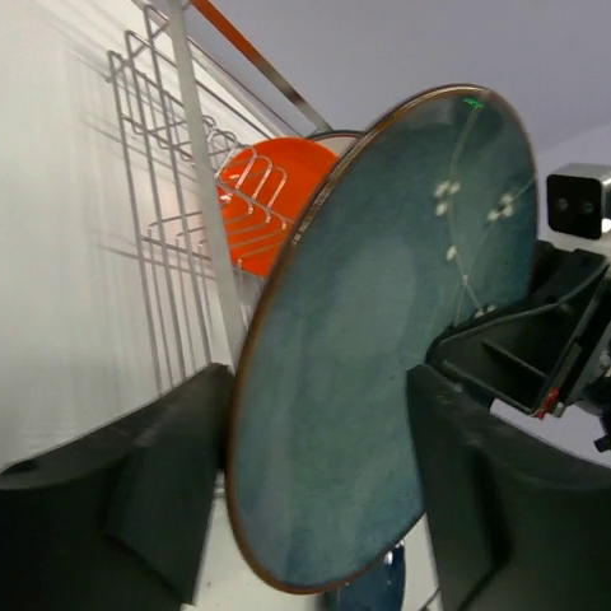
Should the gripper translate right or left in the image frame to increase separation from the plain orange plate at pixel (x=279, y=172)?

right

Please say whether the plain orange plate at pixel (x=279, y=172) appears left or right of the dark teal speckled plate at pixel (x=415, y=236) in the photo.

left

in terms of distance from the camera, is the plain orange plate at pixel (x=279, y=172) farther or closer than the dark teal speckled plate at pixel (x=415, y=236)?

farther

